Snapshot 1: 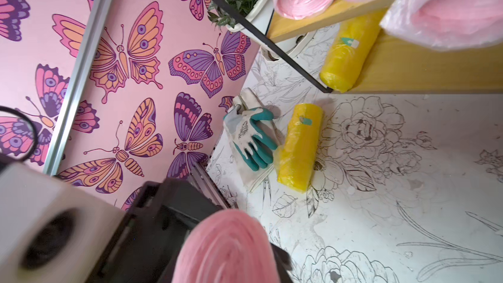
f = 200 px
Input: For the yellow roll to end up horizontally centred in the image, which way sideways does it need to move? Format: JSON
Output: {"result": "left"}
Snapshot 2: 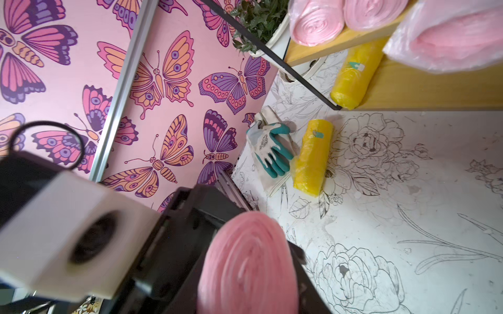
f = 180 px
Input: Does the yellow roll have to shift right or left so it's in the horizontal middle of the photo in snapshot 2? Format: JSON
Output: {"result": "left"}
